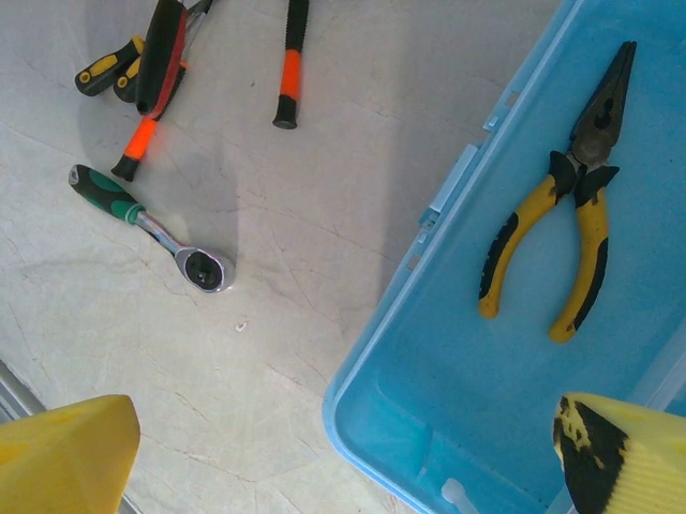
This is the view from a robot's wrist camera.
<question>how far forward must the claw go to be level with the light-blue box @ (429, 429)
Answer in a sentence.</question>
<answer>Along the tool axis, the light-blue box @ (429, 429) sits beyond the tool tip by 0.110m.</answer>
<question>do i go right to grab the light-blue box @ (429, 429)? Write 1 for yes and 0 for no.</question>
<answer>1</answer>
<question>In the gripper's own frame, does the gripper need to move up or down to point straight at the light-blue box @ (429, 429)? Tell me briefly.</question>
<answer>Shift down.</answer>
